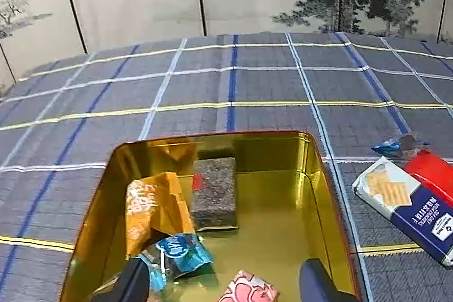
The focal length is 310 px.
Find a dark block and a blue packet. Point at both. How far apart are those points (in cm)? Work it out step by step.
Dark block: pixel (214, 194), depth ≈ 24.8 cm
Blue packet: pixel (184, 253), depth ≈ 21.4 cm
Offset across the image ≈ 4.5 cm
Depth offset = 24.8 - 21.4 = 3.4 cm
Distance = √(offset across the image² + depth offset²) = √(4.5² + 3.4²) = 5.6 cm
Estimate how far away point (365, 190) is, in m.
0.253
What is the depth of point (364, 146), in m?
0.315
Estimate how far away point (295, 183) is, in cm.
28.2
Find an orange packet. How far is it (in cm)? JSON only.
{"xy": [151, 209], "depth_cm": 23.1}
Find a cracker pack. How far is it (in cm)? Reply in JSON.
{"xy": [413, 209], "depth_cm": 23.1}
